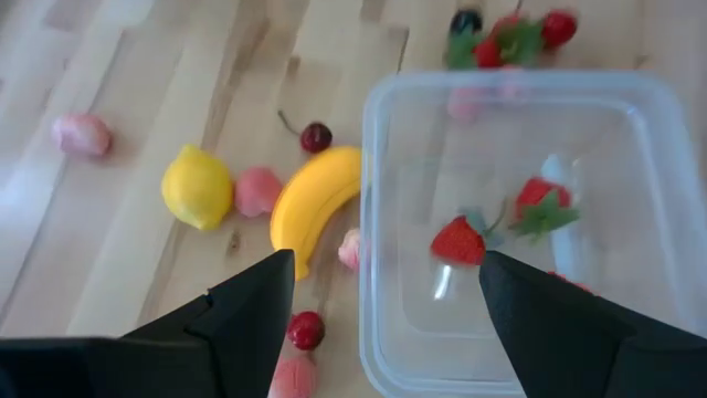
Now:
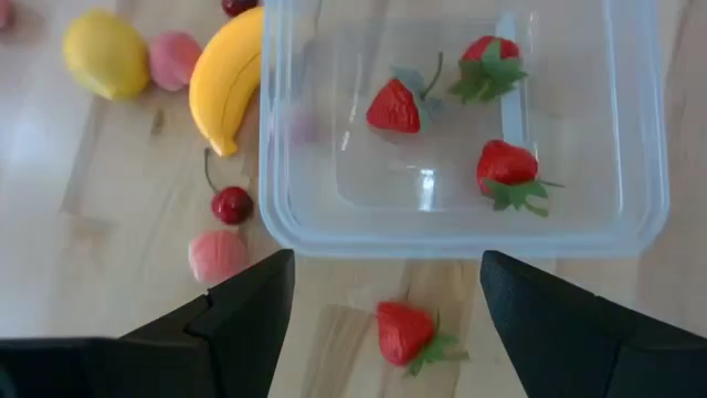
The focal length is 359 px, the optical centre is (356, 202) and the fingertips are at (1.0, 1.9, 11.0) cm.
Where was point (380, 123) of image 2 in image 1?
[446, 255]
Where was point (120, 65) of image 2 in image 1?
[213, 198]
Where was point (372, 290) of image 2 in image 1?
out of view
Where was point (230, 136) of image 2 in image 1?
[305, 261]
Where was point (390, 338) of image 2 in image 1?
out of view
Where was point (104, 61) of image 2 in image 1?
[199, 195]
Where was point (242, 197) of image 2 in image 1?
[316, 322]
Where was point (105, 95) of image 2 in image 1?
[195, 225]
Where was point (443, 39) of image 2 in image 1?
[496, 178]
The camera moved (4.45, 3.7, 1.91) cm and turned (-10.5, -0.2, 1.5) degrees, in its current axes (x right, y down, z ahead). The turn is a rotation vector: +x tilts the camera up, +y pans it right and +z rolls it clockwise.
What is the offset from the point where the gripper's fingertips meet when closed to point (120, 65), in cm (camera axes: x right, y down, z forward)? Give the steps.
Same point in image 1: (213, 198)
Lens distortion: small
Corrected for the turn = (213, 198) rotated by (10.5, 0.2, -1.5) degrees = (211, 135)
Disparity in x = 211 - 120 = 91 px
Pixels from centre = 211 - 356 = -145 px
Depth = (focal length * move right - pixels from centre * move ahead) / disparity = (359 * 4.45 - (-145) * 1.91) / 91 = (1597.55 - (-276.95)) / 91 = 1874.5 / 91 = 20.6 cm
Right of the camera ≈ -13.7 cm
Down from the camera ≈ -8.0 cm
Offset = (right, down, depth) - fingertips = (-13.7, -8.0, 20.6) - (1.0, 1.9, 11.0) = (-14.7, -9.9, 9.6) cm
Would the fingertips close on that exact spot? no
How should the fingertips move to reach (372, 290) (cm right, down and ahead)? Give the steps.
Same point in image 1: out of view, so can't triangulate
Estimated depth ≈ 21.3 cm
Right of the camera = (x - centre x) * depth / focal length = (372 - 356) * 21.3 / 359 = 0.9 cm
Down from the camera = (y - centre y) * depth / focal length = (290 - 202) * 21.3 / 359 = 5.2 cm
Offset = (right, down, depth) - fingertips = (0.9, 5.2, 21.3) - (1.0, 1.9, 11.0) = (-0.1, 3.3, 10.3) cm
Would the fingertips close on that exact spot? no
